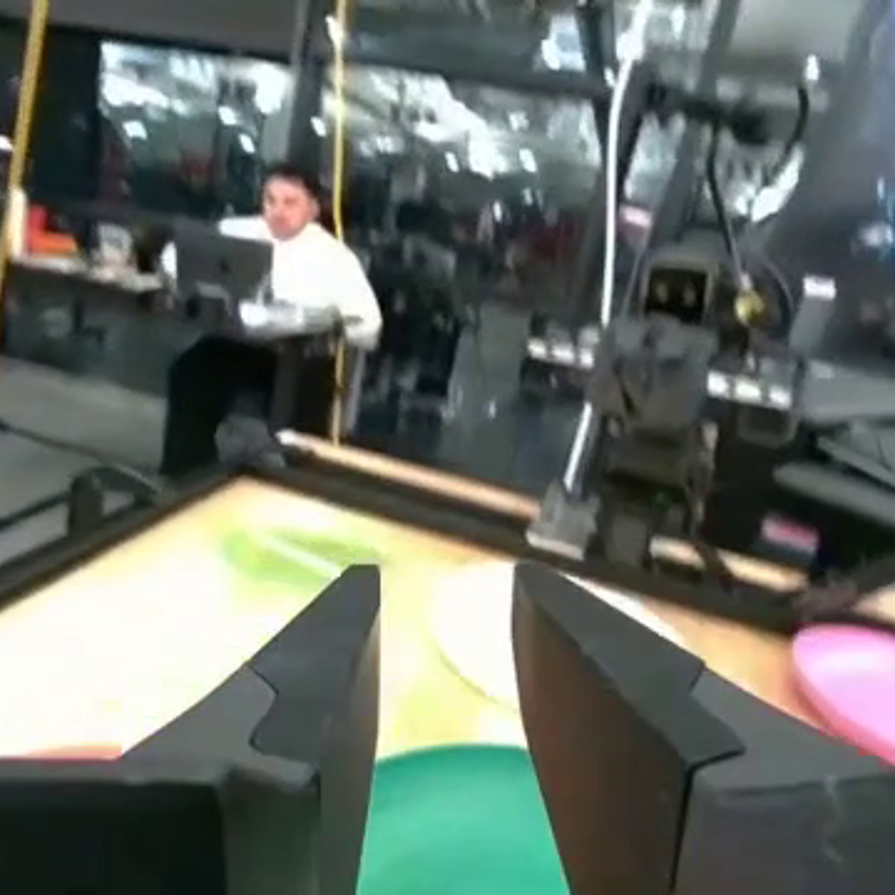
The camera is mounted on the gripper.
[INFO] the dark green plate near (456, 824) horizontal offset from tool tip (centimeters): 2.8 right
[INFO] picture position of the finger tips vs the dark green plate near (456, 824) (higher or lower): higher
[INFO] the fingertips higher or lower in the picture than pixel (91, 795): higher
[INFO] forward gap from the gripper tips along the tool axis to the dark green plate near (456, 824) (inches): 7.2
